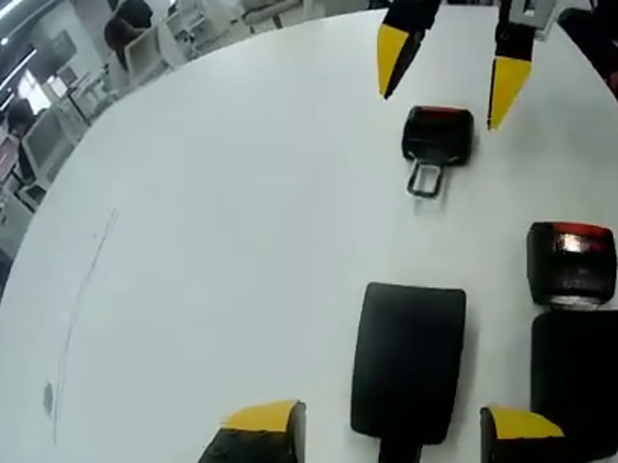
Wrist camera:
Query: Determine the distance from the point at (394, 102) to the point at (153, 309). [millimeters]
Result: That's roughly 278 mm.
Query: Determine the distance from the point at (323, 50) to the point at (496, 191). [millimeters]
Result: That's roughly 336 mm.
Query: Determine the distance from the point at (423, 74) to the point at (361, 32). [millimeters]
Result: That's roughly 192 mm.
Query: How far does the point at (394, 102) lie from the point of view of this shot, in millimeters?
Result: It's roughly 277 mm from the lens.
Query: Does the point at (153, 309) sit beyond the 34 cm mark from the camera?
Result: No.
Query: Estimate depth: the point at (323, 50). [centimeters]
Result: It's about 40.7 cm away.
